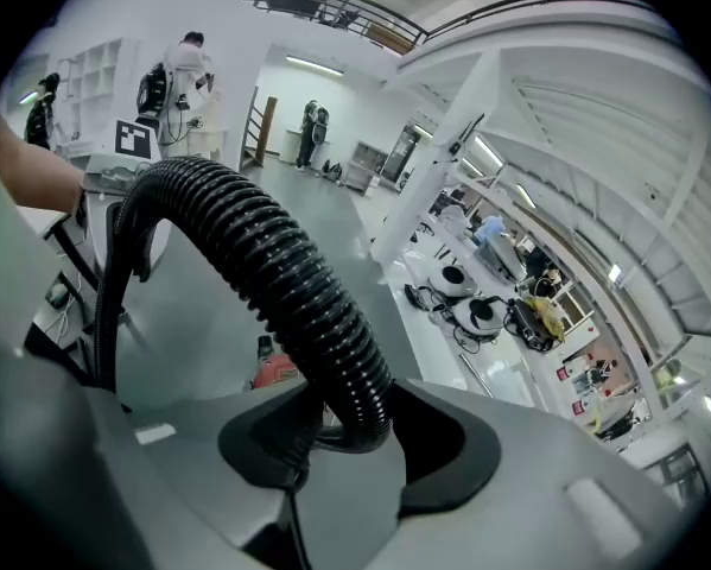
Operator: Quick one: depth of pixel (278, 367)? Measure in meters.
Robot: About 0.515m
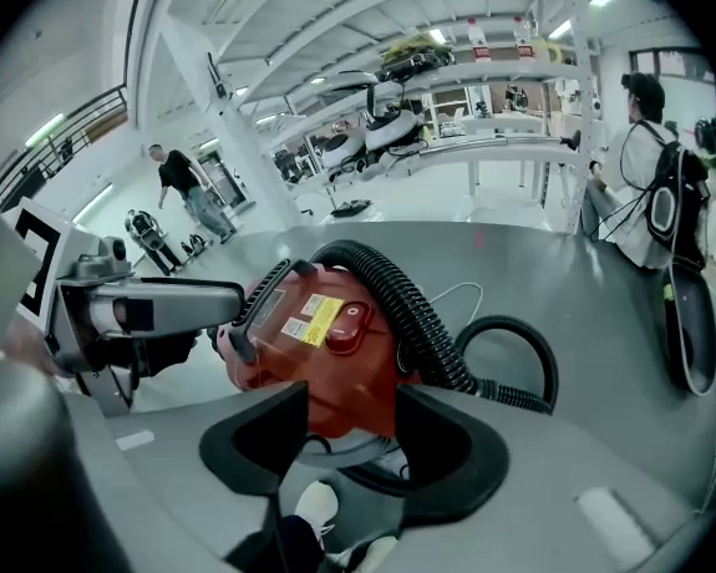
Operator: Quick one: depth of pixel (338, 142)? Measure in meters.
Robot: About 1.055m
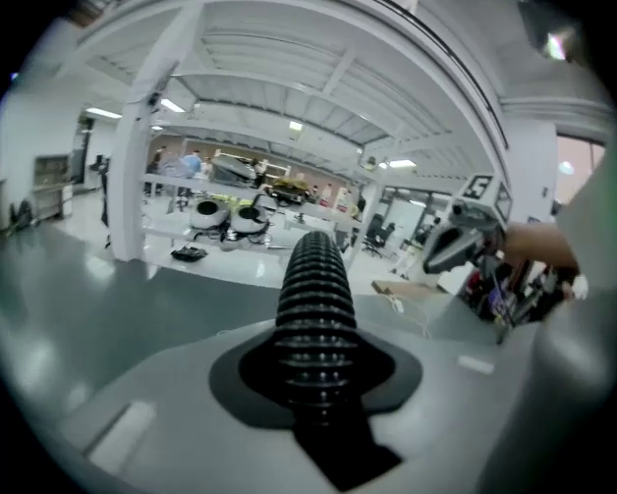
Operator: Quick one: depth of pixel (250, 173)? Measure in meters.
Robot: About 1.208m
